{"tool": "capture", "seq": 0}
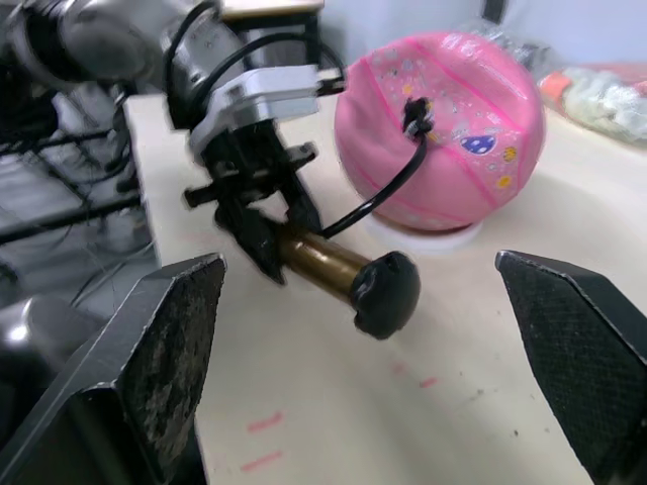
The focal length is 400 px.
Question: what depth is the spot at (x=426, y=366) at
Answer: 23.6 centimeters.

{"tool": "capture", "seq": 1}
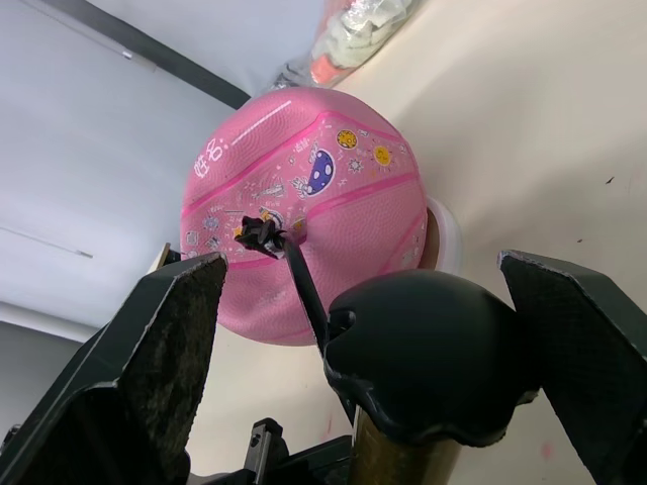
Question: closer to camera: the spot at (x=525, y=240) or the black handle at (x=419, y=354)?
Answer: The black handle at (x=419, y=354).

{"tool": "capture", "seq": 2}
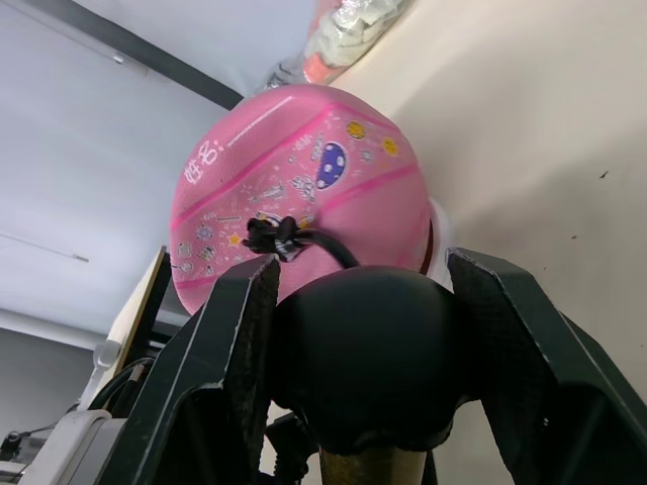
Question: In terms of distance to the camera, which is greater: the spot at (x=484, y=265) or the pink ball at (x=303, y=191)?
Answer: The pink ball at (x=303, y=191).

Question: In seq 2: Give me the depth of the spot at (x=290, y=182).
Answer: 21.1 centimeters.

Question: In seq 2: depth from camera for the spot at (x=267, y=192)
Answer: 22.2 centimeters.

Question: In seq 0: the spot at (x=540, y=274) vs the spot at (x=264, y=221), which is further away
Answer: The spot at (x=264, y=221).

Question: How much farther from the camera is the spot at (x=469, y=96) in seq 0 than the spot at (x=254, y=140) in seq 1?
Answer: 7.1 centimeters.

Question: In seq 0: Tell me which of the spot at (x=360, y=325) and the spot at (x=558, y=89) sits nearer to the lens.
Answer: The spot at (x=360, y=325).

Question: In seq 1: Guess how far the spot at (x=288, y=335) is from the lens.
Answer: 22.0 centimeters.

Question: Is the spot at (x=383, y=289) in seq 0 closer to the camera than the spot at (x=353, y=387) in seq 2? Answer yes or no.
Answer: No.

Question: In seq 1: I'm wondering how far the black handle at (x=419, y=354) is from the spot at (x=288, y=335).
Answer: 15.9 centimeters.

